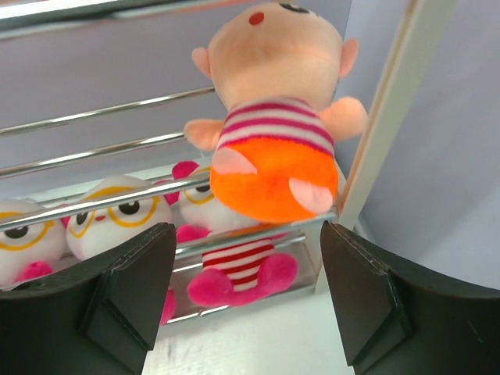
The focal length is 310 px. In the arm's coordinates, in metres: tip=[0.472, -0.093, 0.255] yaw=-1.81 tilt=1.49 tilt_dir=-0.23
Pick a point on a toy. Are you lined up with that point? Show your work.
Toy: at (275, 62)
Spot straight below the gripper: (264, 331)
Offset right in the picture: about 0.021 m
Offset up in the picture: about 0.108 m
Picture right, in the arm's axes = (cos(yaw), sin(yaw)) = (cos(-1.81), sin(-1.81)) = (-0.237, -0.972)
Picture up, in the arm's axes = (-sin(yaw), cos(yaw)) = (0.972, -0.237)
Move = offset right * picture right + offset up * picture up = 0.021 * (-0.237, -0.972) + 0.108 * (0.972, -0.237) = (0.100, -0.046) m
Goal = tip + move = (0.472, -0.093) + (0.100, -0.046) = (0.572, -0.139) m
Length of the move = sqrt(0.100^2 + (-0.046)^2) = 0.110 m
Lined up (within 0.02 m)? 0.110 >= 0.02, so no
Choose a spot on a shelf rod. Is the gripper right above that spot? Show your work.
Shelf rod: at (65, 120)
Spot straight below the gripper: (264, 331)
Offset right in the picture: about -0.187 m
Offset up in the picture: about 0.159 m
Picture right, in the arm's axes = (cos(yaw), sin(yaw)) = (cos(-1.81), sin(-1.81)) = (-0.237, -0.972)
Picture up, in the arm's axes = (-sin(yaw), cos(yaw)) = (0.972, -0.237)
Move = offset right * picture right + offset up * picture up = -0.187 * (-0.237, -0.972) + 0.159 * (0.972, -0.237) = (0.199, 0.144) m
Goal = tip + move = (0.472, -0.093) + (0.199, 0.144) = (0.671, 0.051) m
Length of the move = sqrt(0.199^2 + 0.144^2) = 0.246 m
Lined up (within 0.02 m)? 0.246 >= 0.02, so no
